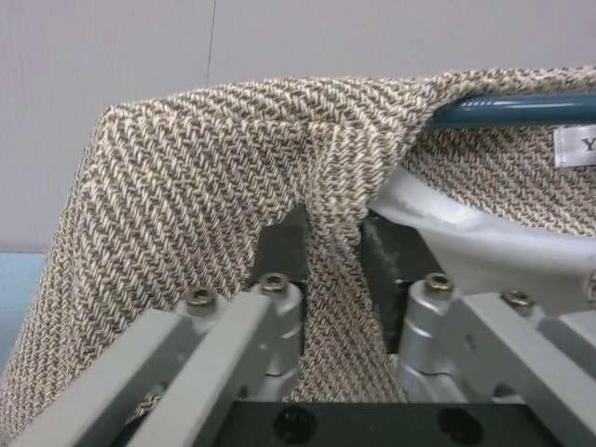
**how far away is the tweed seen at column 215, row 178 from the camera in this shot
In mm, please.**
Around 167 mm.

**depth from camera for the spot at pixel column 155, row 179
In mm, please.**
Depth: 164 mm.

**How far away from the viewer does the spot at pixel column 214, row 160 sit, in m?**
Looks like 0.165 m.

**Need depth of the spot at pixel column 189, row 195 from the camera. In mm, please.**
Looks like 166 mm.

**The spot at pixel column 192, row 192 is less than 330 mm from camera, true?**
Yes

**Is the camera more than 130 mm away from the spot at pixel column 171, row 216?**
Yes

